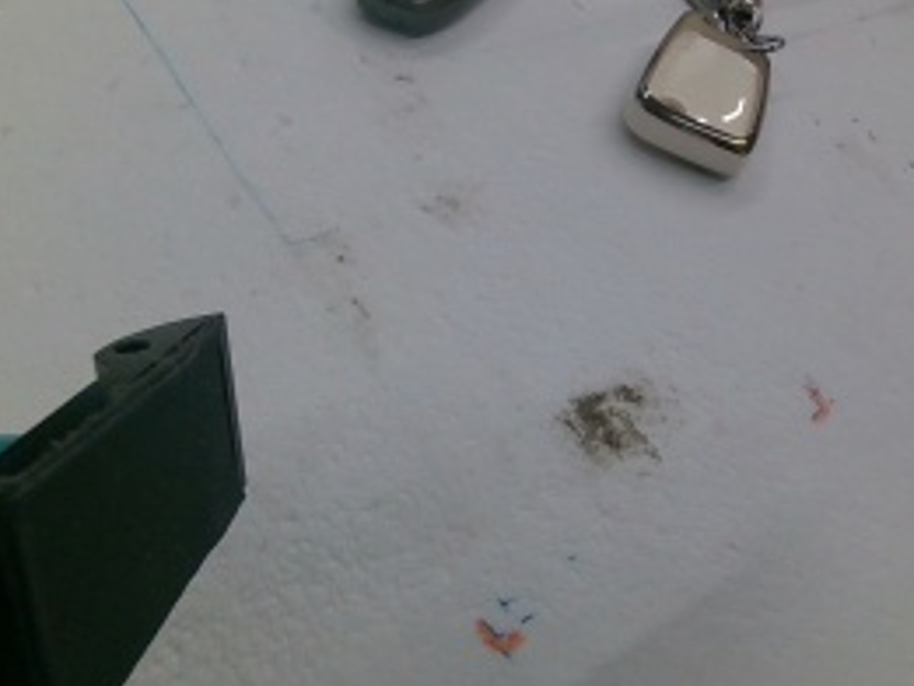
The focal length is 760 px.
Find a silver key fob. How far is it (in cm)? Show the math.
Location: (691, 113)
Endpoints: (648, 64), (760, 120)
Apparent span = sqrt((760 - 648)**2 + (120 - 64)**2) = 125 px
Actual span ~ 3.9 cm
Distance from the camera = focal length * actual span / apparent span = 760 * 3.9 / 125 = 23.7 cm
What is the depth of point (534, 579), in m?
0.148
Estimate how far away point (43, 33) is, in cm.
21.5
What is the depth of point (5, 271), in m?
0.166
